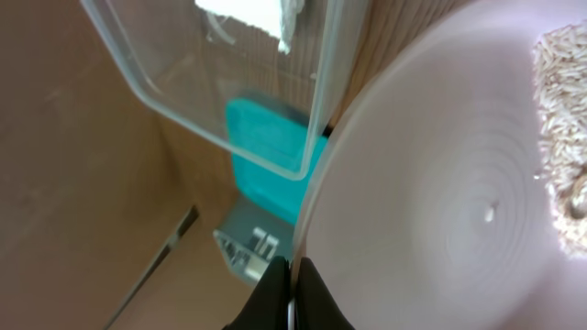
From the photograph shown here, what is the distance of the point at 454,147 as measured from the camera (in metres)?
0.125

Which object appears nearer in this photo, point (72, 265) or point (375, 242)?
point (375, 242)

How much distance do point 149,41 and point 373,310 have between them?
10.55 inches

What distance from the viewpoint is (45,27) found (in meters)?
0.335

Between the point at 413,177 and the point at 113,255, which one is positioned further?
the point at 113,255

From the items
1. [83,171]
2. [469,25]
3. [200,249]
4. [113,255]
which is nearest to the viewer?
[469,25]

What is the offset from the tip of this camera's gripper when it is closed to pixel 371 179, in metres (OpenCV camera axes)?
(0.033, -0.029, 0.027)

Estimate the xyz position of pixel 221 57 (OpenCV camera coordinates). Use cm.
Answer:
(-7.9, -12.1, 33.8)

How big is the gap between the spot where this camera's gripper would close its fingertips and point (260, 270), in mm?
596

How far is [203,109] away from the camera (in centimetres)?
45.4

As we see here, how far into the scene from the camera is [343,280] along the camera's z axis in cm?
12.6

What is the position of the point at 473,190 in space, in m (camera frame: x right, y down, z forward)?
(0.081, 0.012, 0.131)

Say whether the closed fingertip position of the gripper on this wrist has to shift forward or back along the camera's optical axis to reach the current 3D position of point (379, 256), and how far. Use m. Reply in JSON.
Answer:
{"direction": "forward", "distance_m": 0.034}

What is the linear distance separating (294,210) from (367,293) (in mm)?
439

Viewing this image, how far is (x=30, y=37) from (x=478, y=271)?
18.17 inches

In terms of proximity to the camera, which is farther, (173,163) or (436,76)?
(173,163)

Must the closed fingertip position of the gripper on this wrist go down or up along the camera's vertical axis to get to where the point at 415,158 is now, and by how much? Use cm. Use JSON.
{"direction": "up", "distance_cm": 3.7}

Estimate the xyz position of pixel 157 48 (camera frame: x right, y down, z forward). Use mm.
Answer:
(-122, -106, 270)

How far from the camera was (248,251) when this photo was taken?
0.592 meters

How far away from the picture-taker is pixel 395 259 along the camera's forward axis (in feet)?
0.430

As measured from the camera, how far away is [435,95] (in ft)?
0.381

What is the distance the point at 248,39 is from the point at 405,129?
0.743 feet

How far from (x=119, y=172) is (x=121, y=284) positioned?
1.407 feet

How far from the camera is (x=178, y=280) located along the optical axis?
104.4cm

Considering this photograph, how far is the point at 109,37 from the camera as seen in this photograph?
229mm

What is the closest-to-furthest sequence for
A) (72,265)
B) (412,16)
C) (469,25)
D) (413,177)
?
1. (469,25)
2. (413,177)
3. (412,16)
4. (72,265)

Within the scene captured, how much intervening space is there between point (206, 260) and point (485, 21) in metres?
1.124
